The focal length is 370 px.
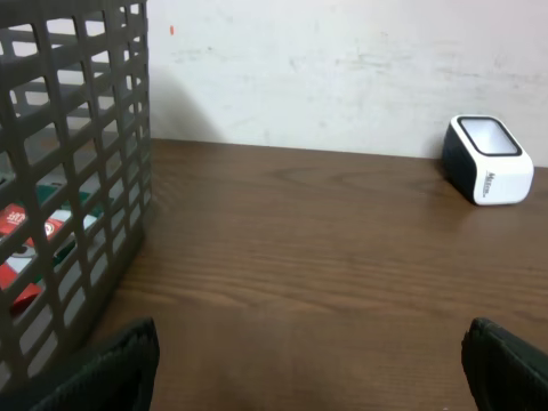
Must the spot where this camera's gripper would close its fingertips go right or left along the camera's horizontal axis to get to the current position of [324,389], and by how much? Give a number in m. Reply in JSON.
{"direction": "right", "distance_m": 0.028}

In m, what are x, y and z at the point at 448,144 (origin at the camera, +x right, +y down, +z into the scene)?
(0.250, -0.088, 0.510)

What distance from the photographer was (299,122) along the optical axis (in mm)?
585

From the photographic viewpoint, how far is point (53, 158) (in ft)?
0.66

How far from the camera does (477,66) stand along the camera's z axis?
512 mm

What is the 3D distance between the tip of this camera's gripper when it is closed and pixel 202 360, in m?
0.21

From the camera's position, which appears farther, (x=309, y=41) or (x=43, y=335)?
(x=309, y=41)

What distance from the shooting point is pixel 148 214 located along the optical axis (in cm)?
43.4

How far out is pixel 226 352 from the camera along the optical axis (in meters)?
0.28

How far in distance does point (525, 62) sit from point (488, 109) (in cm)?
7.9

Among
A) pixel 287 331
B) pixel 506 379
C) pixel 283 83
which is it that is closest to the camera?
pixel 506 379

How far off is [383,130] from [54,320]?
1.629ft

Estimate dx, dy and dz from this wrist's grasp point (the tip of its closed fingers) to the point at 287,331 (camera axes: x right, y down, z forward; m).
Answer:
(0.003, 0.068, 0.204)

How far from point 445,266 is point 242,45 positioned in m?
0.40

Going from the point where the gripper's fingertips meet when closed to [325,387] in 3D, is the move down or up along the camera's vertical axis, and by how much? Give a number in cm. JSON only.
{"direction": "down", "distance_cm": 9.5}

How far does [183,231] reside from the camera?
41.2 centimetres

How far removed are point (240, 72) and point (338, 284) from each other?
0.36 m

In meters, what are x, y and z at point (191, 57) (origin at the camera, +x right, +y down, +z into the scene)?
(-0.119, -0.216, 0.553)

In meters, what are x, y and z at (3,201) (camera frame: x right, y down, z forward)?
(-0.114, -0.002, 0.167)

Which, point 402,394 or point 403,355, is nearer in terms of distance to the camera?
point 402,394

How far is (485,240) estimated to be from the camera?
1.327ft

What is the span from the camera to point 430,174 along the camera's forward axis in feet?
1.78

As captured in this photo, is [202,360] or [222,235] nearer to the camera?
[202,360]

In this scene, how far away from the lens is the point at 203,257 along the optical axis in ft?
1.24

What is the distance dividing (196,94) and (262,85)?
0.334 feet

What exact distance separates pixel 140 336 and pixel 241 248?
0.30 meters

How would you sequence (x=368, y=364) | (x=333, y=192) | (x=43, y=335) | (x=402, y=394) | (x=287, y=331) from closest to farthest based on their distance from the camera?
(x=43, y=335) → (x=402, y=394) → (x=368, y=364) → (x=287, y=331) → (x=333, y=192)
